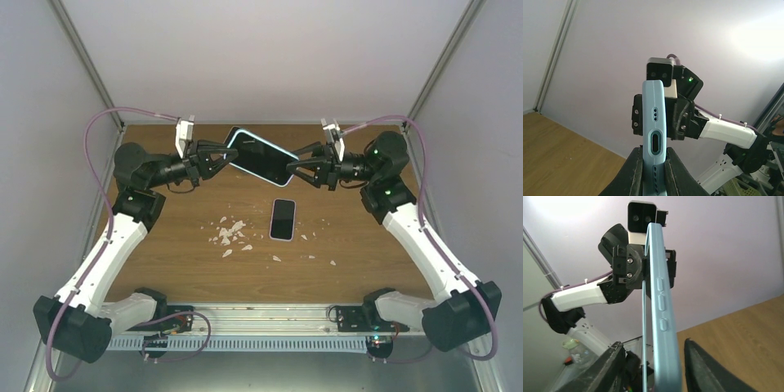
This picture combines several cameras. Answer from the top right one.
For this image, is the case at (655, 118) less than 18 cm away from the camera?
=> yes
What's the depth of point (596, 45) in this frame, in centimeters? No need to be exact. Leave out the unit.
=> 75
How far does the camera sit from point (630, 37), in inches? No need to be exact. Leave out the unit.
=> 29
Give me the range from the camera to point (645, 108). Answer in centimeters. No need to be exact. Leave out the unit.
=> 8
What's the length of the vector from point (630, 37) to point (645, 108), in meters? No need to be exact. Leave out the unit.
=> 0.72
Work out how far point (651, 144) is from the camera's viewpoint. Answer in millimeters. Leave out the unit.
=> 79
